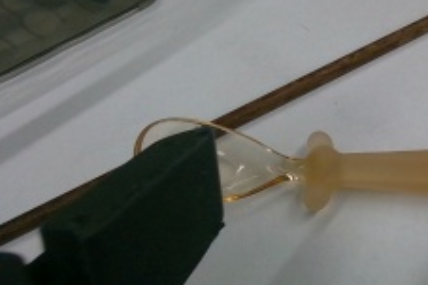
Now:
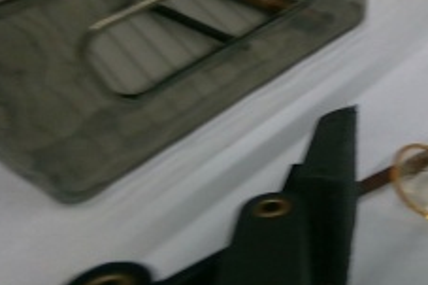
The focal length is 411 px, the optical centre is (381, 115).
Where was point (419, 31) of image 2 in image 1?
[221, 6]
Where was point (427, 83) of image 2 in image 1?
[221, 59]
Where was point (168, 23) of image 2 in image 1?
out of view
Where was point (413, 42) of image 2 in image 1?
[212, 18]
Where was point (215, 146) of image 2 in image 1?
out of view
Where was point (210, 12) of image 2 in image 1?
out of view
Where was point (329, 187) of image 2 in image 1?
on the gripper
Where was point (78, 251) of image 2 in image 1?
out of view
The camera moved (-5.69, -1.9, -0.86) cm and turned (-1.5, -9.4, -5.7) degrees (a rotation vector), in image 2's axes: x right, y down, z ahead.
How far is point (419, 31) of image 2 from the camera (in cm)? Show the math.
Match in image 1: (221, 6)
Lens distortion: small
Without the rotation = (221, 6) rotated by (1.5, 9.4, 5.7) degrees = (305, -12)
Disparity in x = 305 - 419 = -114 px
Pixels from centre = 305 - 381 = -76 px
Depth = (focal length * move right - pixels from centre * move ahead) / disparity = (411 * (-5.69) - (-76) * (-0.86)) / (-114) = (-2338.59 - 65.36) / (-114) = -2403.95 / (-114) = 21.1 cm
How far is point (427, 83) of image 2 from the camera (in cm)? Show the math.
Match in image 1: (221, 59)
Lens distortion: small
Without the rotation = (221, 59) rotated by (1.5, 9.4, 5.7) degrees = (300, 39)
Disparity in x = 300 - 427 = -127 px
Pixels from centre = 300 - 381 = -81 px
Depth = (focal length * move right - pixels from centre * move ahead) / disparity = (411 * (-5.69) - (-81) * (-0.86)) / (-127) = (-2338.59 - 69.66) / (-127) = -2408.25 / (-127) = 19.0 cm
